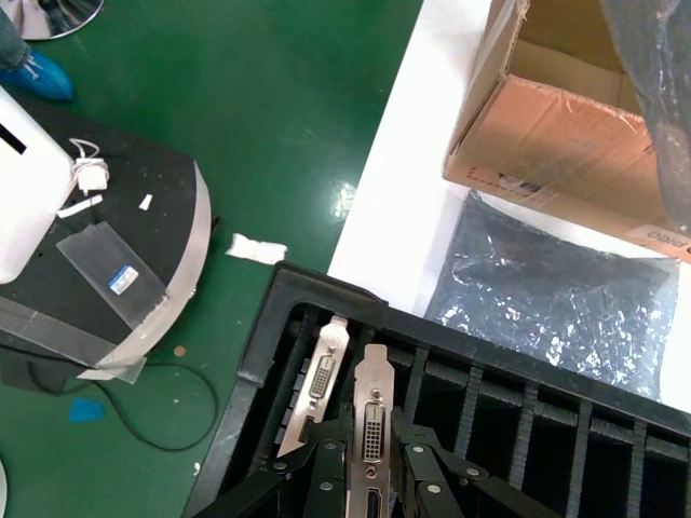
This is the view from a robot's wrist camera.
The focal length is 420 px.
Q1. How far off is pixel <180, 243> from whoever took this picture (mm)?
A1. It's 860 millimetres away.

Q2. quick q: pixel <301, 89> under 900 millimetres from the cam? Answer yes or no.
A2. No.

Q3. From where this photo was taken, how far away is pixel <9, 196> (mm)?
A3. 716 millimetres from the camera.

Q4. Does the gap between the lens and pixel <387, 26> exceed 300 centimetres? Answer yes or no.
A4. No.

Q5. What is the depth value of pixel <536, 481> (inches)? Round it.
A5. Its depth is about 12 inches.

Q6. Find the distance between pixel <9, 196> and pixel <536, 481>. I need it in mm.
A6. It's about 869 millimetres.

